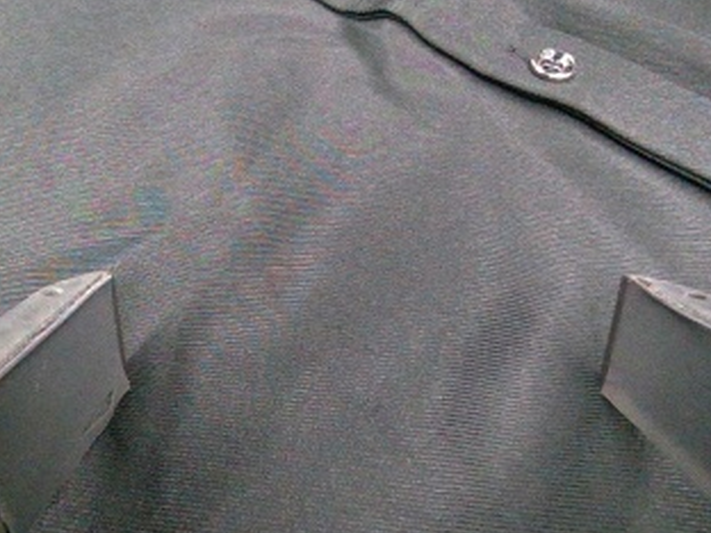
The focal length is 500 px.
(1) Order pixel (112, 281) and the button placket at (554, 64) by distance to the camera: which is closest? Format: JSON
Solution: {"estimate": "pixel (112, 281)"}
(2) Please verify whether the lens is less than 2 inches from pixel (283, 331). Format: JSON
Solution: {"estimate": false}
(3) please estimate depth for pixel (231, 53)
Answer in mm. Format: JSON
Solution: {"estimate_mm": 130}
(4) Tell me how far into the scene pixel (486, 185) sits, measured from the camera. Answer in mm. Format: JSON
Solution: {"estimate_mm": 116}
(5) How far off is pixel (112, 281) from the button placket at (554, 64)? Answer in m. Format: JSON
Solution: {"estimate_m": 0.119}
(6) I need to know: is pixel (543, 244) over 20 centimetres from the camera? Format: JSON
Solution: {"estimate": false}
